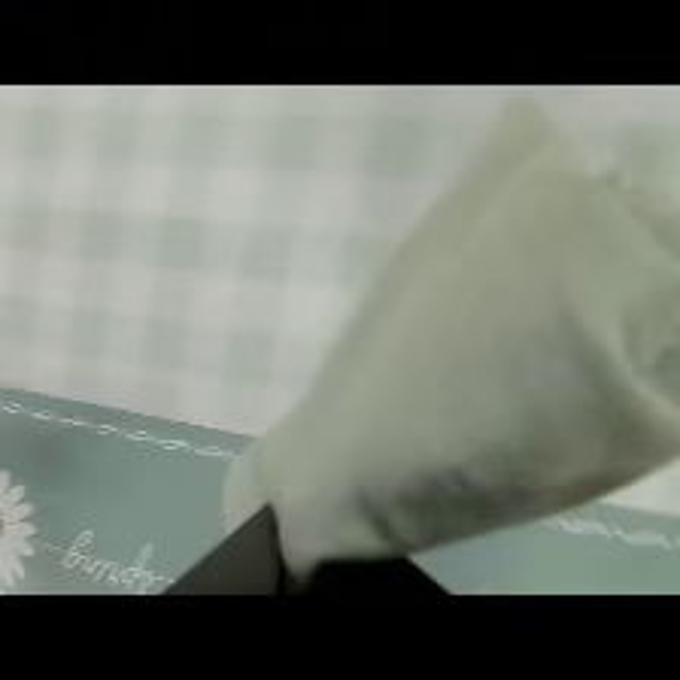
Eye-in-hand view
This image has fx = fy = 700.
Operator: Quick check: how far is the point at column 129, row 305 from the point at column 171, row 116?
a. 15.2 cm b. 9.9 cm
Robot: a.
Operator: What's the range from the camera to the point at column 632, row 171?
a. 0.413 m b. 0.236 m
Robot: a.
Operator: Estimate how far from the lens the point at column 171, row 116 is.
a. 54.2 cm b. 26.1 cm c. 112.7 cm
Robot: a.
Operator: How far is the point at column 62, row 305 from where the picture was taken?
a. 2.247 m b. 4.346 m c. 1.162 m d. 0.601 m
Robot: d.
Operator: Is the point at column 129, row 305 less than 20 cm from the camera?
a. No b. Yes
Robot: a.
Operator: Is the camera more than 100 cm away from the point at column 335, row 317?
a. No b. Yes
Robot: a.
